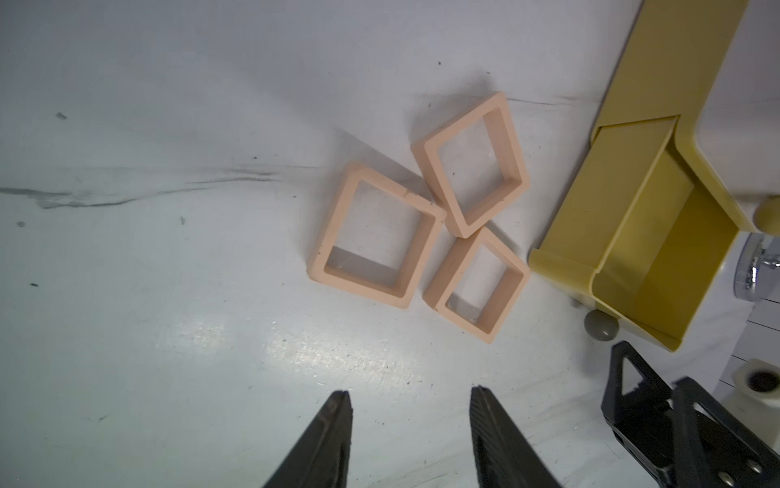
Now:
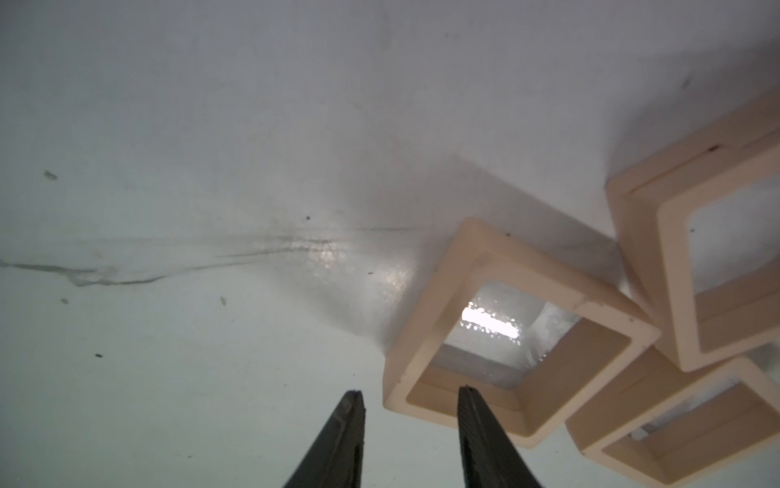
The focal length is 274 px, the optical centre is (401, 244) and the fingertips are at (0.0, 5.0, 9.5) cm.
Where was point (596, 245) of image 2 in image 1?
[415, 180]
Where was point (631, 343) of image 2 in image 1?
[435, 220]
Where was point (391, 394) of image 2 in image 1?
[313, 265]
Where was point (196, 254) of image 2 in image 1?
[168, 180]
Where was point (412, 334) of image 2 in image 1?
[323, 230]
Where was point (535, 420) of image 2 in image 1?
[403, 286]
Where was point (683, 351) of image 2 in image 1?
[458, 223]
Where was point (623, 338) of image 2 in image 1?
[431, 217]
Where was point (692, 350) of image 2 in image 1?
[462, 223]
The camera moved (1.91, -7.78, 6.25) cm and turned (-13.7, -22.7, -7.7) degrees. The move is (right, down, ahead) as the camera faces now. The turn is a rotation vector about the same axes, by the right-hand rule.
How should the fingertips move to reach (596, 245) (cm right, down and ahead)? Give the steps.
Same point in image 1: (415, 180)
Lens distortion: small
With the camera's turn undone = (415, 180) rotated by (13.7, 22.7, 7.7) degrees = (556, 103)
Parallax in y = 103 − 245 = -142 px
Pixels from centre = 103 − 244 = -141 px
Depth = (focal length × move down − pixels from centre × move ahead) / parallax = (274 × (-7.78) − (-141) × 6.25) / (-142) = (-2131.72 − (-881.25)) / (-142) = -1250.47 / (-142) = 8.8 cm
Right of the camera = (x − centre x) × depth / focal length = (596 − 401) × 8.8 / 274 = 6.3 cm
Down from the camera = (y − centre y) × depth / focal length = (245 − 244) × 8.8 / 274 = 0.0 cm
From the fingertips = (right, down, depth) − fingertips = (6.3, 0.0, 8.8) − (0.0, 5.0, 9.5) = (6.3, -5.0, -0.7) cm
Between the fingers? no
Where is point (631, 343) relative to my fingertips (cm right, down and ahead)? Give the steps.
Same point in image 1: (435, 220)
Lens distortion: small
With the camera's turn undone = (435, 220) rotated by (13.7, 22.7, 7.7) degrees = (572, 156)
Parallax in y = 156 − 343 = -187 px
Pixels from centre = 156 − 244 = -88 px
Depth = (focal length × move down − pixels from centre × move ahead) / parallax = (274 × (-7.78) − (-88) × 6.25) / (-187) = (-2131.72 − (-550)) / (-187) = -1581.72 / (-187) = 8.5 cm
Right of the camera ≈ 7.1 cm
Down from the camera ≈ 2.9 cm
From the fingertips = (right, down, depth) − fingertips = (7.1, 2.9, 8.5) − (0.0, 5.0, 9.5) = (7.1, -2.1, -1.0) cm
Between the fingers? no
